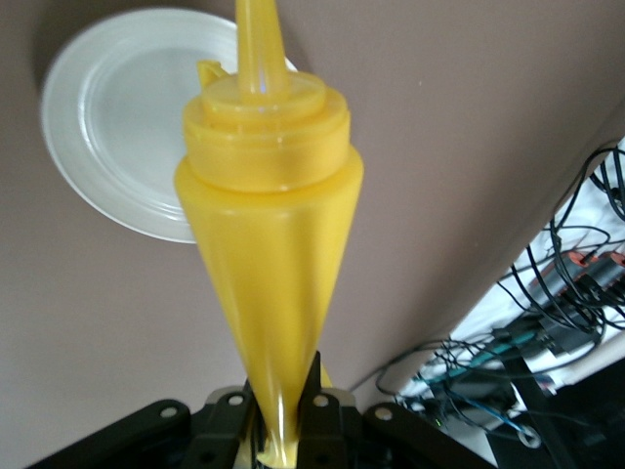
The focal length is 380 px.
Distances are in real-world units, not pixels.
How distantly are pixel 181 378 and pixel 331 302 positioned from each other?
286 mm

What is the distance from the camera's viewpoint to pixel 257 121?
92 millimetres

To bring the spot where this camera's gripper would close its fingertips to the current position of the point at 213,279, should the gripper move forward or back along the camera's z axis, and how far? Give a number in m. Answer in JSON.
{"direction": "back", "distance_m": 0.054}

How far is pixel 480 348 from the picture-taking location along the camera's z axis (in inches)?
26.79

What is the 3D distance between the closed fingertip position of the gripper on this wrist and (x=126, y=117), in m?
0.23

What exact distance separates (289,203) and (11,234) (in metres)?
0.37

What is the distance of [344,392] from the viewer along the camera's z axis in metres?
0.12

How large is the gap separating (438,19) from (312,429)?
0.29 meters

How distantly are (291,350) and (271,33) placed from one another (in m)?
0.09

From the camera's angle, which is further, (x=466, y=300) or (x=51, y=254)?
(x=466, y=300)

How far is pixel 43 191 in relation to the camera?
0.32 metres

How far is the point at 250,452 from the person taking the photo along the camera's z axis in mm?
110

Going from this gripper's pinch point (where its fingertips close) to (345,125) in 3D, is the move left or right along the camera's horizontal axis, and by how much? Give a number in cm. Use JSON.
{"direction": "right", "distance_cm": 3.4}

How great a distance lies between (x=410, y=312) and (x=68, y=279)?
1.476 feet

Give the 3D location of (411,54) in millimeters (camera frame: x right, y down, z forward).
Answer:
(74, -140, 290)

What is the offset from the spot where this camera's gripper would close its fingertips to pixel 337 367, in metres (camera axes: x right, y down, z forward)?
(0.051, 0.175, 0.509)

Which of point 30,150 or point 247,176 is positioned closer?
point 247,176

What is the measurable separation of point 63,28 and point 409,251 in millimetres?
388

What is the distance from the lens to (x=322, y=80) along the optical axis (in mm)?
293

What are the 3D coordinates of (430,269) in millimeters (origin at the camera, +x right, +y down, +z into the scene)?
(153, 44, 501)

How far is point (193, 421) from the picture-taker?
0.11m

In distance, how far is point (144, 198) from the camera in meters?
0.33

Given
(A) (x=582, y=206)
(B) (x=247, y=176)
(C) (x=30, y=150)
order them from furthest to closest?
(A) (x=582, y=206) → (C) (x=30, y=150) → (B) (x=247, y=176)

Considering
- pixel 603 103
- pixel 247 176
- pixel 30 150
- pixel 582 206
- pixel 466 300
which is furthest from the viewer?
pixel 466 300

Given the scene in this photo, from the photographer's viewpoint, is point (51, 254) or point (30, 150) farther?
point (51, 254)

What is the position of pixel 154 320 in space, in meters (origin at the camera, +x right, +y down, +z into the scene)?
(-0.204, 0.108, 0.479)

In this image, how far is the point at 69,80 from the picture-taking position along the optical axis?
0.796ft
